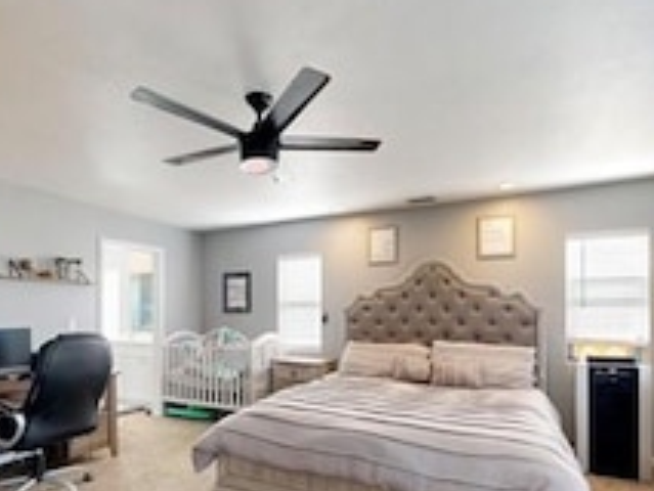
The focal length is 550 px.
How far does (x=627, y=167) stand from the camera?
4.18 metres

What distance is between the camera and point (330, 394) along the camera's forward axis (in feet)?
12.4

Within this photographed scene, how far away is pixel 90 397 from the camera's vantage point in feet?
11.3

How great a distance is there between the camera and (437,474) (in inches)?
99.3

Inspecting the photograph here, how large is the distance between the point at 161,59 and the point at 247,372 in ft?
12.6

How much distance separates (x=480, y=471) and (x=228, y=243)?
4.46 metres

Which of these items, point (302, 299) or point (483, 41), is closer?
point (483, 41)

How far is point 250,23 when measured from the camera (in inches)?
84.2

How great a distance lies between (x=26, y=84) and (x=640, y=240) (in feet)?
14.4

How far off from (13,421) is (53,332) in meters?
1.45

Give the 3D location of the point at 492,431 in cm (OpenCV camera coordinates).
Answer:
(85, 100, 278)

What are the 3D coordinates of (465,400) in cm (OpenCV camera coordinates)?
(94, 112, 373)

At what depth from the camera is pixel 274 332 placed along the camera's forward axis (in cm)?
592

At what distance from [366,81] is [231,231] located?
13.2ft

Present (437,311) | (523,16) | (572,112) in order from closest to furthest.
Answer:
1. (523,16)
2. (572,112)
3. (437,311)

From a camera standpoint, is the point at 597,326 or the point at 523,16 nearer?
the point at 523,16

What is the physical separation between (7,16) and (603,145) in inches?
130

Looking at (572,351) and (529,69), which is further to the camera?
(572,351)

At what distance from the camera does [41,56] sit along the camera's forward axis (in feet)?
7.81

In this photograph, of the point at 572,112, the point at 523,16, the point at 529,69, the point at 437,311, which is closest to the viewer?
the point at 523,16

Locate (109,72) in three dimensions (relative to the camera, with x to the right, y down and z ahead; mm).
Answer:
(-969, -722, 2514)

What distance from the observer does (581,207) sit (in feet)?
15.5

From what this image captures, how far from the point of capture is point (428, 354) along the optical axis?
4.71 metres
